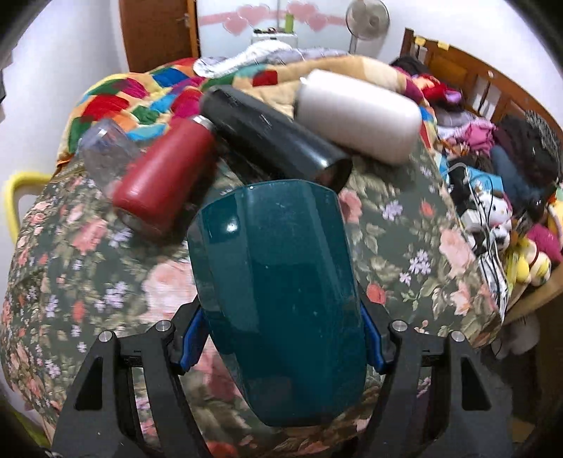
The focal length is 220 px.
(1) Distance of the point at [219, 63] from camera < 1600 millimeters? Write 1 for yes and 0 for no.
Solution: 1
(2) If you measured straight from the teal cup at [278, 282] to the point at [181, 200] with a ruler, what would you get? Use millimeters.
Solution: 140 millimeters
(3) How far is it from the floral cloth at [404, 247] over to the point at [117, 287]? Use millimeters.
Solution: 265 millimeters
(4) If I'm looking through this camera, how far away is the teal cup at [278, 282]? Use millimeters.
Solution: 66 millimeters
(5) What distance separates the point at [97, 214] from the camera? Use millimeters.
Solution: 194 millimeters
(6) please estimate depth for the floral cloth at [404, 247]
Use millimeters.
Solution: 178 millimeters
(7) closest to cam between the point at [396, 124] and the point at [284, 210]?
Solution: the point at [284, 210]
